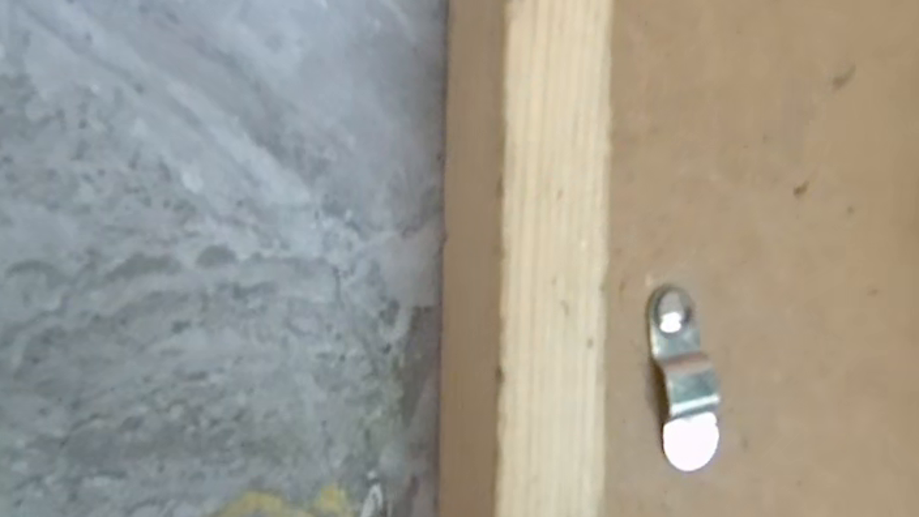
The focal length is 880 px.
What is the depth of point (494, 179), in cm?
10.3
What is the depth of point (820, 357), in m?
0.129
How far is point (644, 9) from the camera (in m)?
0.118
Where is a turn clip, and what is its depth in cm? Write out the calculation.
Pixel: (683, 381)
Opposite edges: (674, 285), (697, 469)
Apparent span = √((697 − 674)² + (469 − 285)²) = 185 px
True span ≈ 2.4 cm
Distance from the camera = focal length × true span / apparent span = 880 × 2.4 / 185 = 11.4 cm
